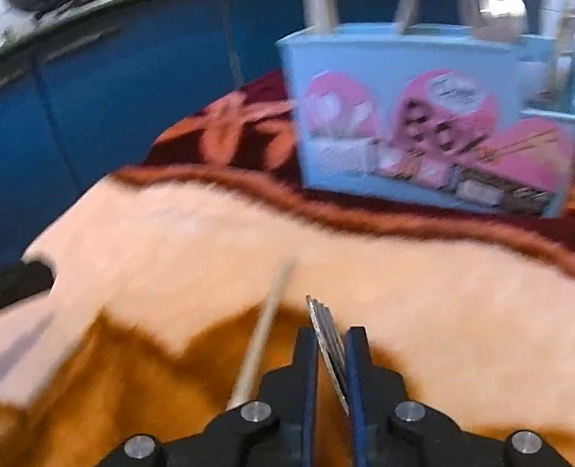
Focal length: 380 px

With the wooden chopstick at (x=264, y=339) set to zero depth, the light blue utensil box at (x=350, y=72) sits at 1.5 inches.
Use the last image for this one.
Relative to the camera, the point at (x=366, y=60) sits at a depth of 7.8 inches.
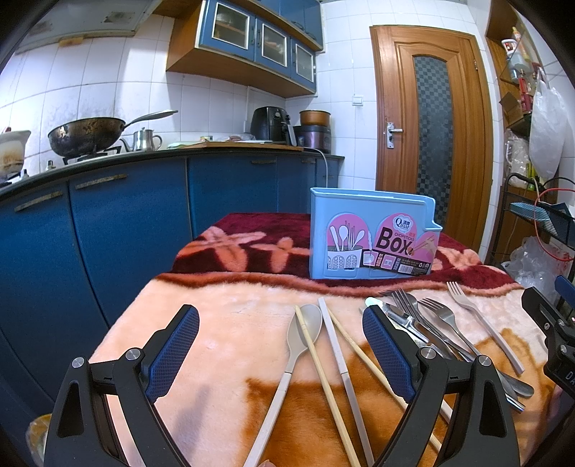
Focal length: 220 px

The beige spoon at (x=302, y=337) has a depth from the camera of 6.9 inches.
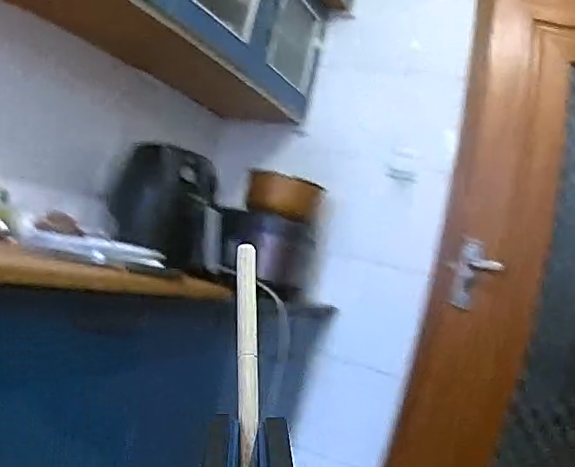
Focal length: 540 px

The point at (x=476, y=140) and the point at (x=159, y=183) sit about 32.7 inches from each other.
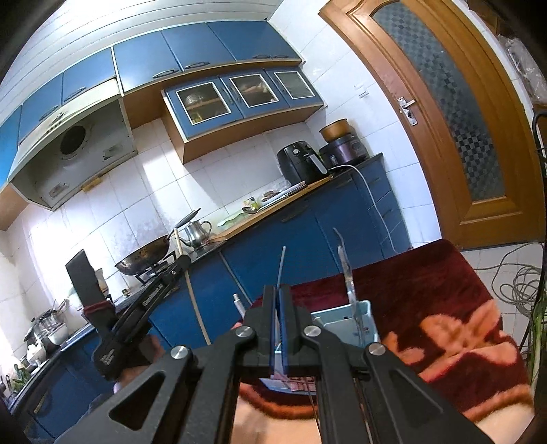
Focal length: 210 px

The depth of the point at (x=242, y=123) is 43.2 inches.
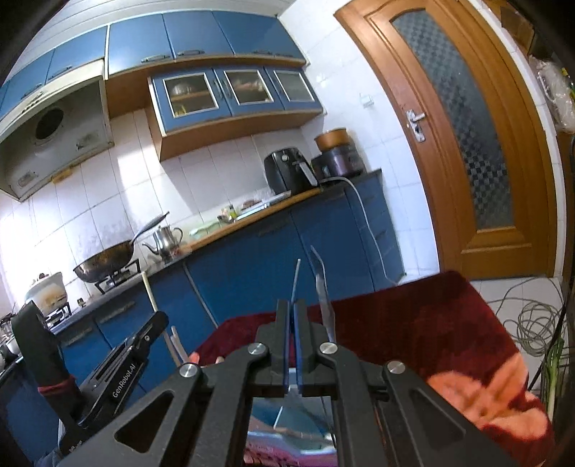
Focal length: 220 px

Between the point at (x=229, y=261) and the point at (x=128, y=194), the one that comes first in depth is the point at (x=229, y=261).
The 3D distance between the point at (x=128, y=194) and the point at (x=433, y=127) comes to 65.0 inches.
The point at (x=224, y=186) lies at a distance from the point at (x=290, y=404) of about 49.8 inches.
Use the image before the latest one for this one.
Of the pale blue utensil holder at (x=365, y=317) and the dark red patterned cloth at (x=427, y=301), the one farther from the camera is the dark red patterned cloth.
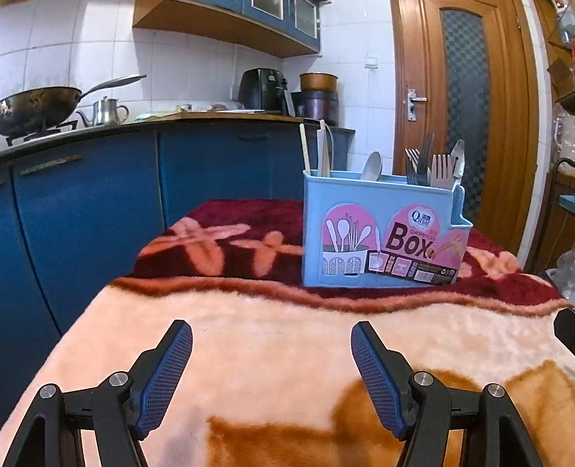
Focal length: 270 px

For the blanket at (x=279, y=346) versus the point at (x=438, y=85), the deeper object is the point at (x=438, y=85).
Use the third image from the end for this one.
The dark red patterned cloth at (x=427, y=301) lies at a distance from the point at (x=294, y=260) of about 26.8 inches.
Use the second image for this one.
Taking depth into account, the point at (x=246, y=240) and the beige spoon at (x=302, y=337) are 9.6 inches apart.
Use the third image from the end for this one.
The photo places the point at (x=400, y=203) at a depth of 52.9 inches.
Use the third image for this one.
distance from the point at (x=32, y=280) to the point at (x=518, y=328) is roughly 45.4 inches
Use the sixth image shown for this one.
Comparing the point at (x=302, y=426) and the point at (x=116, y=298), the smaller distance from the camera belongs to the point at (x=302, y=426).
